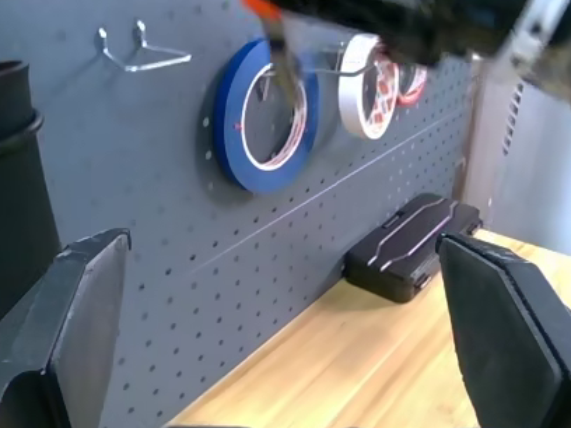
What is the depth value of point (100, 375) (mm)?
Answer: 103 millimeters
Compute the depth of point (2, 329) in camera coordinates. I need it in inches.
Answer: 3.3 inches
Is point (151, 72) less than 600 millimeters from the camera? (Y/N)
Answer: Y
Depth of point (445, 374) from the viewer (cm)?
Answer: 48.4 centimeters
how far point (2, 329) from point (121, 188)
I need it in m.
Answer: 0.246 meters
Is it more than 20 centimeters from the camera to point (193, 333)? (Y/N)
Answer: Y
